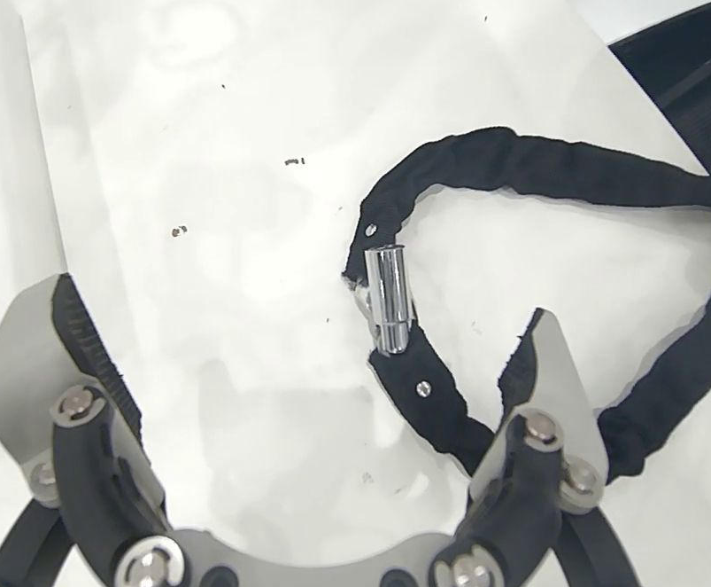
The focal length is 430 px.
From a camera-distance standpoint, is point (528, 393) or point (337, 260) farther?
point (337, 260)

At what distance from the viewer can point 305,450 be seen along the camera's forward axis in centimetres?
20.8

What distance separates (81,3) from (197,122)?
162 millimetres

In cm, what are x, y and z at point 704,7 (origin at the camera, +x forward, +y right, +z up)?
(57.7, 47.7, 38.9)

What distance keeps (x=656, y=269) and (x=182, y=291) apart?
253 millimetres

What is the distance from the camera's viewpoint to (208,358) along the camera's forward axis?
22.1 centimetres

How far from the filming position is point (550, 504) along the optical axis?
75mm

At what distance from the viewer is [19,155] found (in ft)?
0.771

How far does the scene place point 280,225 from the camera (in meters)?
0.240

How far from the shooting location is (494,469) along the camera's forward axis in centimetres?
8.5

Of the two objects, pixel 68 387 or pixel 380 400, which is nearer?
pixel 68 387

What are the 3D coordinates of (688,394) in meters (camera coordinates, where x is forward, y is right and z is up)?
(0.198, 0.150, -0.045)

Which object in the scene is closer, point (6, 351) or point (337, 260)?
point (6, 351)

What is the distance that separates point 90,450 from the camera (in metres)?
0.070

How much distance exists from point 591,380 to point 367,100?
200mm

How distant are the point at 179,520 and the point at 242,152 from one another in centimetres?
20.7

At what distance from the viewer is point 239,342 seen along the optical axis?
0.732 feet

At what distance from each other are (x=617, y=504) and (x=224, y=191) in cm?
25.8

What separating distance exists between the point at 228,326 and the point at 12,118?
0.660ft

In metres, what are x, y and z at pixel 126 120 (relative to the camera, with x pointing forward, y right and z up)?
(0.264, -0.152, 0.116)

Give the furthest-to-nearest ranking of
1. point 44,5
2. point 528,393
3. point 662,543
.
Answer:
point 44,5, point 662,543, point 528,393

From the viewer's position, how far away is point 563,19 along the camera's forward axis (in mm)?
274

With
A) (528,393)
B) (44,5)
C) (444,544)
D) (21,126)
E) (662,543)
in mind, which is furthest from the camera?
(44,5)
